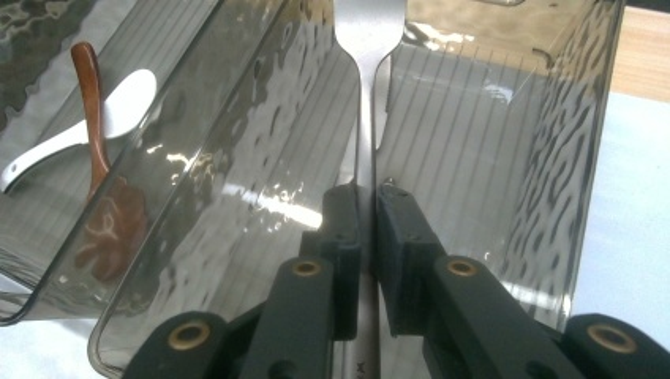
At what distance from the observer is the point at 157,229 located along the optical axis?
0.142 meters

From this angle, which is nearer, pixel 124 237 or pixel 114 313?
pixel 114 313

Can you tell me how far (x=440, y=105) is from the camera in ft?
0.748

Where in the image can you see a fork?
[365,119]

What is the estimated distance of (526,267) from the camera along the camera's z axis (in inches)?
6.09

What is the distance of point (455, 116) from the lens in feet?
0.735

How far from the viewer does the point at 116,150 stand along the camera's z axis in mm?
233

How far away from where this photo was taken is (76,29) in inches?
10.59

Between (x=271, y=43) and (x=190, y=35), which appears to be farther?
(x=190, y=35)

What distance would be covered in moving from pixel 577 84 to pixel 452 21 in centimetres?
10.5

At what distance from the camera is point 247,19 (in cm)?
20.3

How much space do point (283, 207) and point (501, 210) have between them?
13.0 centimetres

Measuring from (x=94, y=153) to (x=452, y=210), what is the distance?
0.231 m

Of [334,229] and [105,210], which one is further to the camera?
[105,210]

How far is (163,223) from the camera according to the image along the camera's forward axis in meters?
0.144

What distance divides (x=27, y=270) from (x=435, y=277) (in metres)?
0.272

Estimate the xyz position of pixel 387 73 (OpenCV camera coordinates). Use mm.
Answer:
(37, -81, 238)

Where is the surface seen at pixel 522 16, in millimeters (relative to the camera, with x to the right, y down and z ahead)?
(120, -110, 217)
